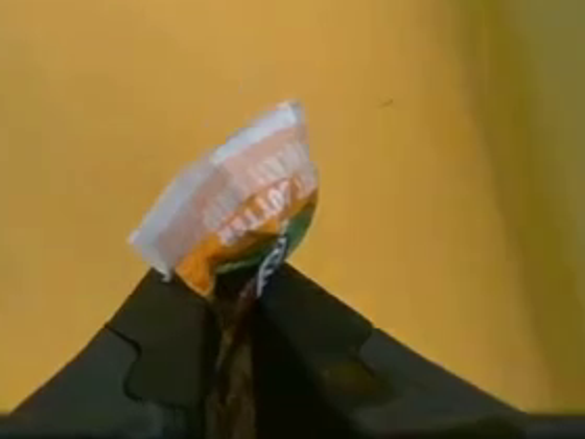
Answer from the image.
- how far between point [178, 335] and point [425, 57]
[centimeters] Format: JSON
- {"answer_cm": 10.1}
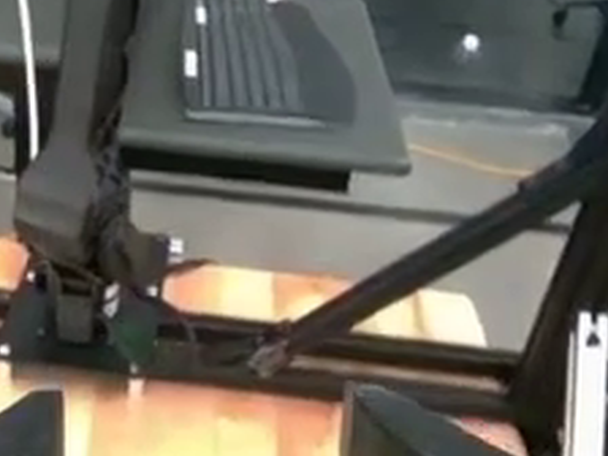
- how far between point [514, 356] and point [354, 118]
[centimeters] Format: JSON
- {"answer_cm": 37.7}
